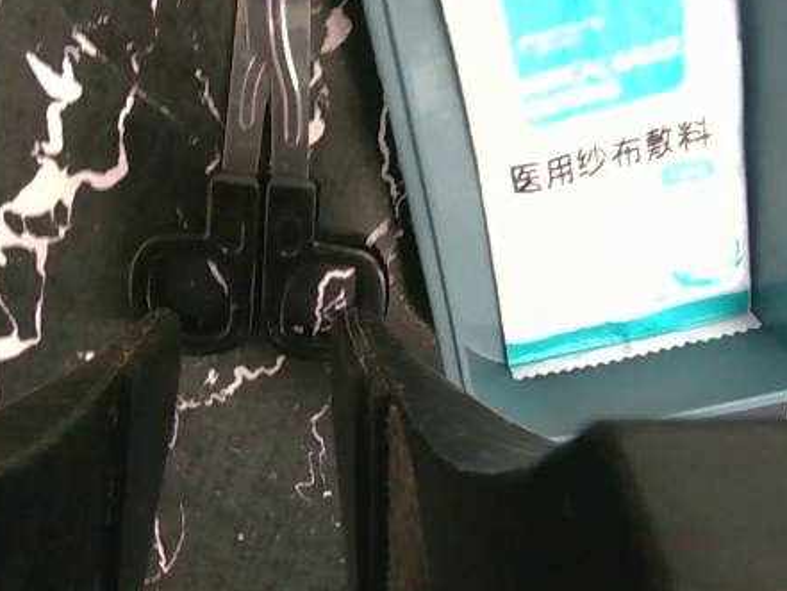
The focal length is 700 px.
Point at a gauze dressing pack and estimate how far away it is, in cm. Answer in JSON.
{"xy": [595, 22], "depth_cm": 14.1}
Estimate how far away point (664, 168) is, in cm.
15.2
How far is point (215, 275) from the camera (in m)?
0.170
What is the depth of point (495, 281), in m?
0.167
